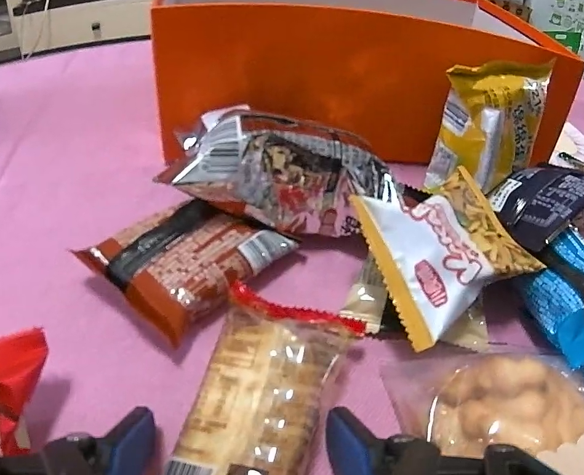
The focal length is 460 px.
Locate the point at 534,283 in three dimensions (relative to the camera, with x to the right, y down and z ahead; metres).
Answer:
(0.113, 0.017, 0.192)

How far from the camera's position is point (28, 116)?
1.085 ft

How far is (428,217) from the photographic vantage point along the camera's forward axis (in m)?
0.176

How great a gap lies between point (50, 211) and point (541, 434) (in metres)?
0.260

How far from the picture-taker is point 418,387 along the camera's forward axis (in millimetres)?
164

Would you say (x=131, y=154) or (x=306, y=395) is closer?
(x=306, y=395)

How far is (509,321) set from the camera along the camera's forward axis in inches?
8.04

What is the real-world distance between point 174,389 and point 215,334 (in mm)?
30

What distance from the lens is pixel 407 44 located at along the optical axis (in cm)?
23.9

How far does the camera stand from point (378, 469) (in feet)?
0.316

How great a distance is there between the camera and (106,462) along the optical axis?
9.2 centimetres

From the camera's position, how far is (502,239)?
7.85 inches

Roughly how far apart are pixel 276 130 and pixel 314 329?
89mm

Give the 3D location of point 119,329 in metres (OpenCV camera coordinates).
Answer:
(-0.072, 0.038, 0.181)

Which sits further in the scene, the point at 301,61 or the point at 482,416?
the point at 301,61

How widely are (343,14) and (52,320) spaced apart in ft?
0.686

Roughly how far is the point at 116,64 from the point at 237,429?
0.401 m

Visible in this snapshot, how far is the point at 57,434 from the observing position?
14.1 centimetres

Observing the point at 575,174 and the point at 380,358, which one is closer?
the point at 380,358

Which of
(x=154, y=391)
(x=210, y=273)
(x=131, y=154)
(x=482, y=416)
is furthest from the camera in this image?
(x=131, y=154)

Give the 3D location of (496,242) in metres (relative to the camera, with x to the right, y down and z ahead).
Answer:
(0.087, 0.000, 0.183)

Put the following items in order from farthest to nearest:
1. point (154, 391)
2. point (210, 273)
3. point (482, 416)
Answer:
point (210, 273) → point (154, 391) → point (482, 416)

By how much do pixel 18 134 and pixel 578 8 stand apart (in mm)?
2103
